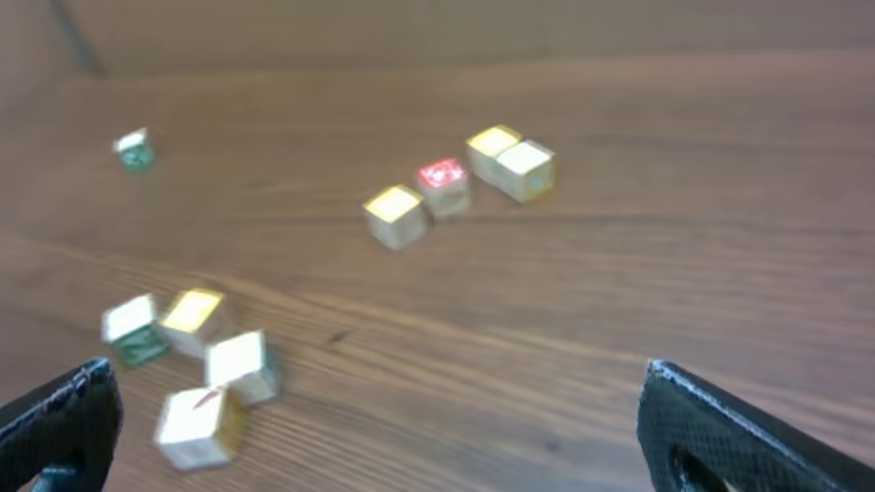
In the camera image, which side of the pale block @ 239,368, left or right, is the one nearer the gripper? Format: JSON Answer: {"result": "right"}
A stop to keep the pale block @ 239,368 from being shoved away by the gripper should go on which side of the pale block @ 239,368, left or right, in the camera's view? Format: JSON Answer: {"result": "left"}
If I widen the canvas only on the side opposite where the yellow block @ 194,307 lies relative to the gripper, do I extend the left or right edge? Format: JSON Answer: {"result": "right"}
